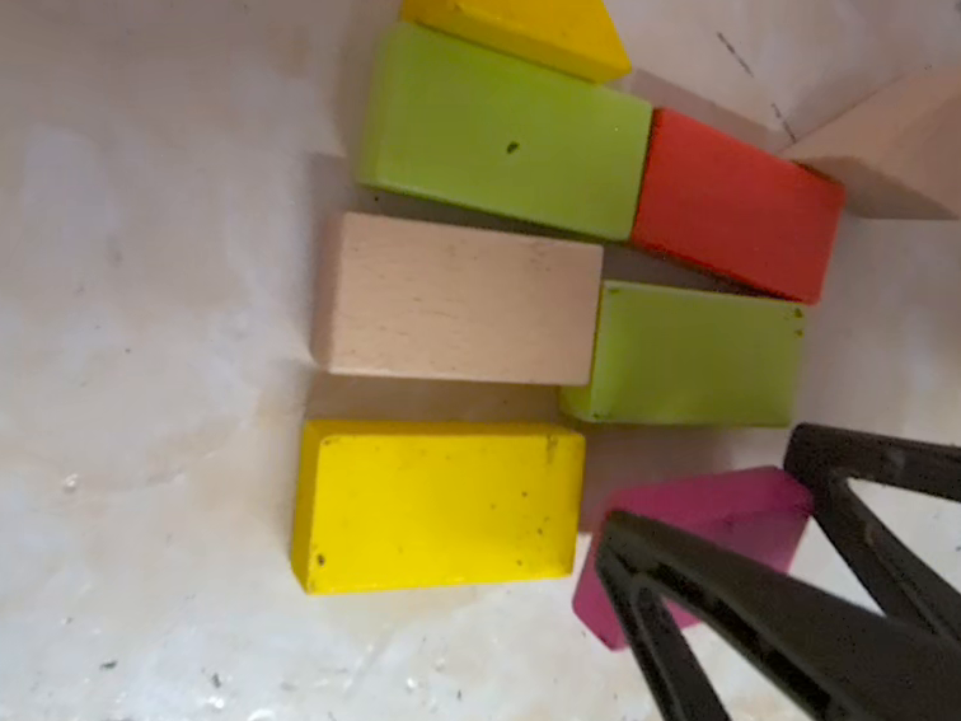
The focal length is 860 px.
Suppose the lime green block near (498, 135) stays put and the red block near (736, 210) is blown toward it. Would the red block near (736, 210) drift to the right in the photo?
Options: yes | no
no
If the image were rotated a full 360 degrees, which side would the red block near (736, 210) be on, left or right?
Options: left | right
right
Scanning the photo bottom row first and moving up, which gets encountered later, the red block near (736, 210) or the yellow block near (431, 506)?
Options: the red block | the yellow block
the red block
If the tan triangular block near (905, 146) and the yellow block near (431, 506) swapped places, on which side of the tan triangular block near (905, 146) would the yellow block near (431, 506) then be in the image, right or left?
Options: right | left
right
Cutting a strip off one side of this photo to lose the tan triangular block near (905, 146) but keep the lime green block near (498, 135), which side should I cut, left or right?
Options: right | left
right
